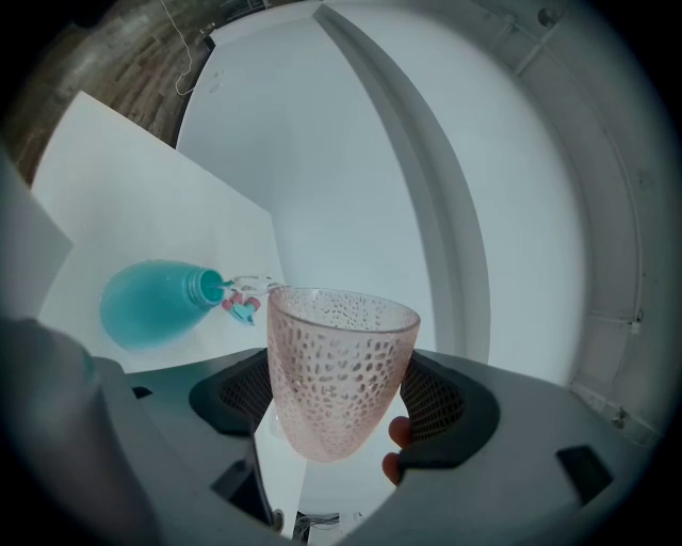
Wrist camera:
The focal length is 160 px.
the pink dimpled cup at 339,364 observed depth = 56 mm
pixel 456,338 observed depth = 593 mm
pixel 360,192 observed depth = 596 mm
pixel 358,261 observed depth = 604 mm
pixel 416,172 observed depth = 582 mm
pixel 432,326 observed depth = 598 mm
